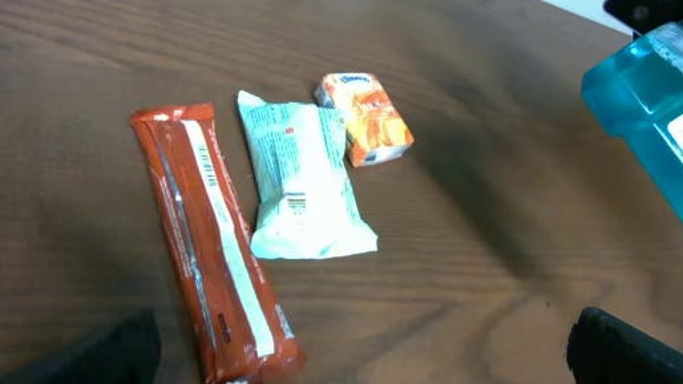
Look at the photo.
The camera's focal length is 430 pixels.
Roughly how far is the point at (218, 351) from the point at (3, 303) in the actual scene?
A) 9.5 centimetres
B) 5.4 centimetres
A
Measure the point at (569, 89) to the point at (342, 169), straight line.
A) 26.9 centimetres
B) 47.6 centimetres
B
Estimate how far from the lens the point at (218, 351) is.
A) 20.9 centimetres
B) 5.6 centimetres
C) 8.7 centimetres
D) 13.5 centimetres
A
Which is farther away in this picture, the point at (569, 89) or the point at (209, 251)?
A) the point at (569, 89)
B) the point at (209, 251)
A
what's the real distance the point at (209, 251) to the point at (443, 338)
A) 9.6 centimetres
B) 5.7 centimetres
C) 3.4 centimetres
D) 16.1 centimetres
D
